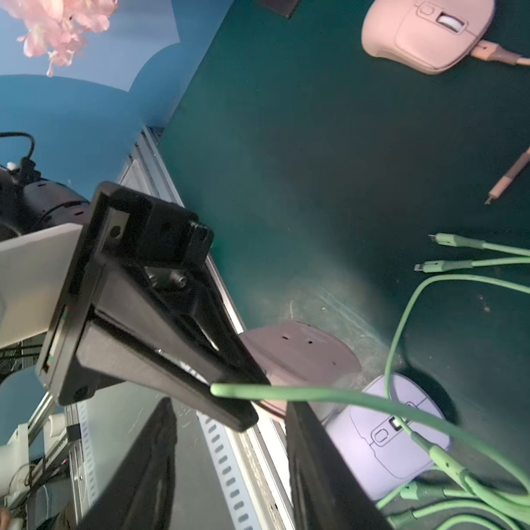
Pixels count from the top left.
> Could you estimate how far the wireless mouse at (424, 34) is from the camera?
9.7 inches
> I need to center on the wireless mouse at (424, 34). Shift left or right?
right
> To point my fingers straight at the wireless mouse at (424, 34), up or down in my image?
up
